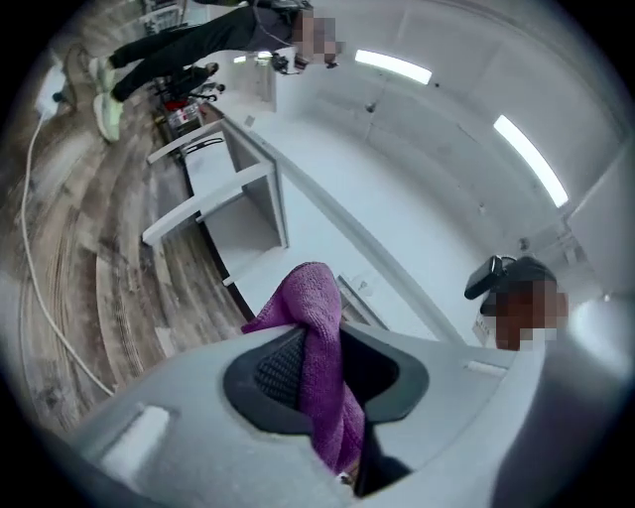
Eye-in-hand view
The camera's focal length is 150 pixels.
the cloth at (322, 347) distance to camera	3.4 inches
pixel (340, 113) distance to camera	91.3 inches
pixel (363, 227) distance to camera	59.8 inches
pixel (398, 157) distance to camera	82.2 inches
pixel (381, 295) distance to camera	53.3 inches
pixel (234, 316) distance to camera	39.0 inches
